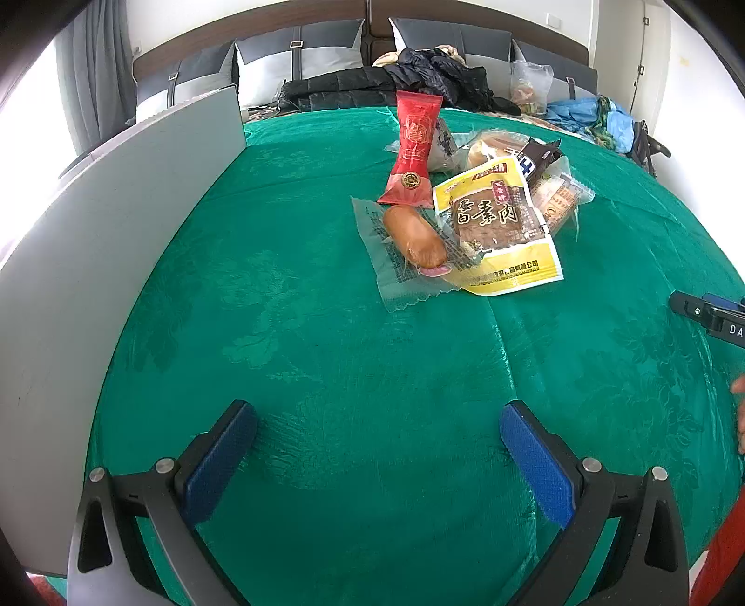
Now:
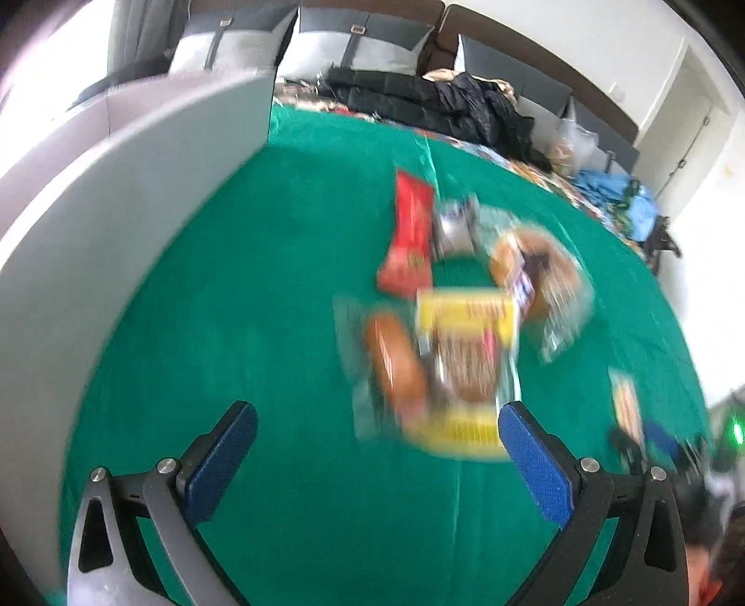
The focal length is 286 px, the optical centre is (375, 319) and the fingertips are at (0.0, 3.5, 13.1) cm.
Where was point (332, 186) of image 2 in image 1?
[312, 153]
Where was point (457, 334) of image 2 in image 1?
[470, 196]
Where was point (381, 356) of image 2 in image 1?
[400, 232]
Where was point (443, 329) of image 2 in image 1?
[457, 197]
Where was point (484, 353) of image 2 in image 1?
[498, 201]
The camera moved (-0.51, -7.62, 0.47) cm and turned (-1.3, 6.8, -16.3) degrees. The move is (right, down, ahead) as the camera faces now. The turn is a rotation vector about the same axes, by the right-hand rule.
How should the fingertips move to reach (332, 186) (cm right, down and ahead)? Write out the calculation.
Same point in image 1: (312, 153)
Lens distortion: too large to triangulate
Estimated depth ≈ 25.7 cm
Right of the camera ≈ -4.3 cm
Down from the camera ≈ -13.1 cm
Offset = (right, down, depth) - fingertips = (-4.3, -13.1, 25.7) - (0.0, 3.5, 13.1) = (-4.3, -16.6, 12.6) cm
Between the fingers? no
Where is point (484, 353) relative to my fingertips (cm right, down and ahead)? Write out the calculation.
Same point in image 1: (498, 201)
Lens distortion: too large to triangulate
Estimated depth ≈ 15.9 cm
Right of the camera ≈ 6.4 cm
Down from the camera ≈ 2.0 cm
Offset = (right, down, depth) - fingertips = (6.4, 2.0, 15.9) - (0.0, 3.5, 13.1) = (6.4, -1.5, 2.8) cm
Between the fingers? no
